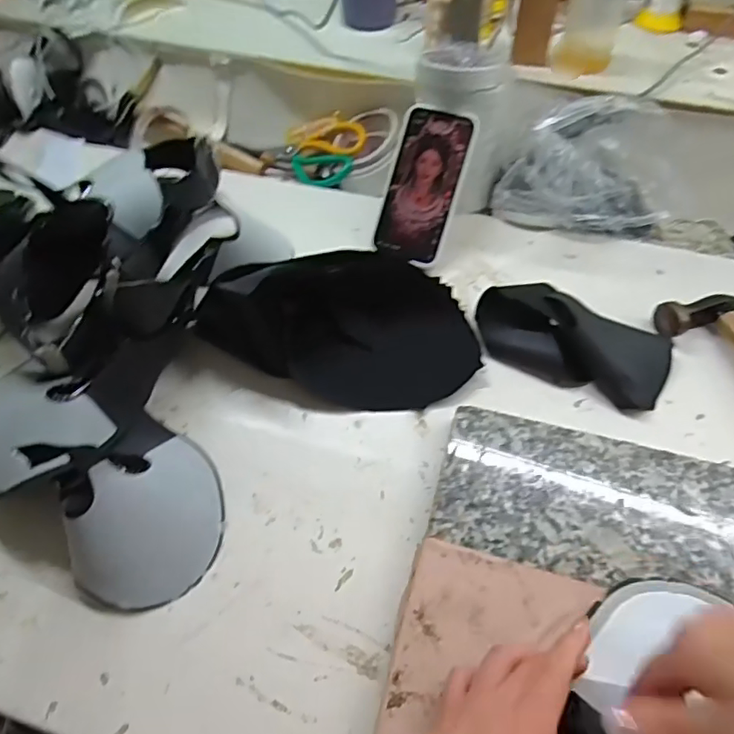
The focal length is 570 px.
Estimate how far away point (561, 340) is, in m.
0.531
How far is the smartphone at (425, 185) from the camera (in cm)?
62.9
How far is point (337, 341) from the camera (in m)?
0.474
